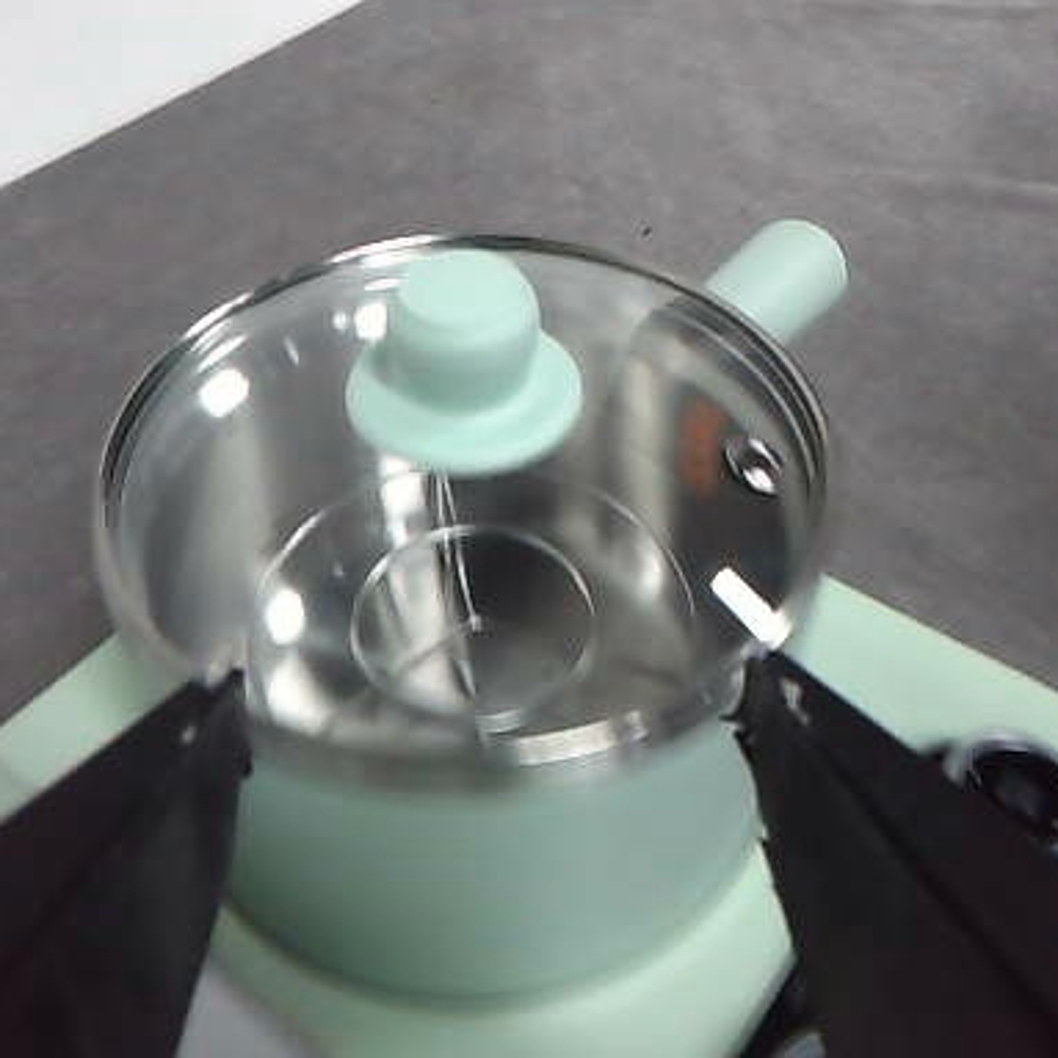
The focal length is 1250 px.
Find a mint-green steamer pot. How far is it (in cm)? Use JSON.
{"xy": [435, 424], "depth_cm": 25.0}
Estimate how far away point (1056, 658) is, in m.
0.403
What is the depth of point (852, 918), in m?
0.093
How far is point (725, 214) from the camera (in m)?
0.603
